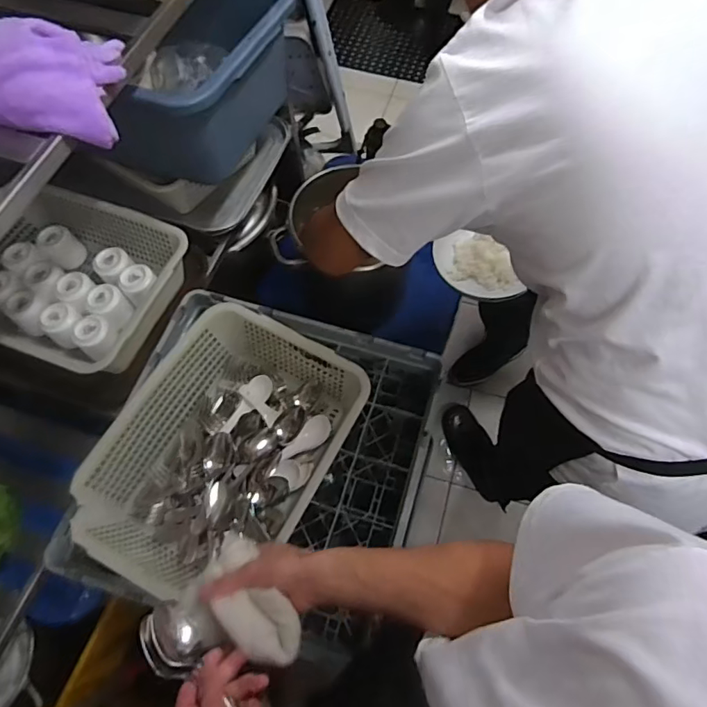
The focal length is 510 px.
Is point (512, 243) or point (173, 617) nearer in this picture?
point (512, 243)

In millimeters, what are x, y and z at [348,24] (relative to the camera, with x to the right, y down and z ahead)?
(-16, -1585, 2428)

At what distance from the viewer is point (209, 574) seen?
1.990ft

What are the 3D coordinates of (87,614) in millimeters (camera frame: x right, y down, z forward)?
(-505, 497, 1019)

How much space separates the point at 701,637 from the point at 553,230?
31.5cm

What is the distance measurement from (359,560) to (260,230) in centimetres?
94.5

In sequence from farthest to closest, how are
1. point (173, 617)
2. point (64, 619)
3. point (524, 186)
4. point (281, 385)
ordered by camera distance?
point (64, 619)
point (281, 385)
point (173, 617)
point (524, 186)

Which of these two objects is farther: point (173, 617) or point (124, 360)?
point (124, 360)

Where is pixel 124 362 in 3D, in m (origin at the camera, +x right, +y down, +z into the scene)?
(-0.394, 0.015, 0.915)

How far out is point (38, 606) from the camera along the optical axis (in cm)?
92.9

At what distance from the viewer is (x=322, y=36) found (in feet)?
3.864

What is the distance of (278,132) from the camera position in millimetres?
1169

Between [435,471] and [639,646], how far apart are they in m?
1.319

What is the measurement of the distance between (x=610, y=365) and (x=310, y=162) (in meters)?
1.195

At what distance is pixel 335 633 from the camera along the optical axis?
32.09 inches

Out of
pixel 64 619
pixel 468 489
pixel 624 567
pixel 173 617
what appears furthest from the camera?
pixel 468 489

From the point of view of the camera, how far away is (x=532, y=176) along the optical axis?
40.1cm

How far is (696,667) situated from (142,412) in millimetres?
761

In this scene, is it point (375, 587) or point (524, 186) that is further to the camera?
point (375, 587)

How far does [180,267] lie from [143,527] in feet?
1.447

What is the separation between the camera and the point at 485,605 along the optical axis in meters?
0.456

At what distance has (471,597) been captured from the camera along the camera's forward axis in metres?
0.463

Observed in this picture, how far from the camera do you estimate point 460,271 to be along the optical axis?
92.5cm
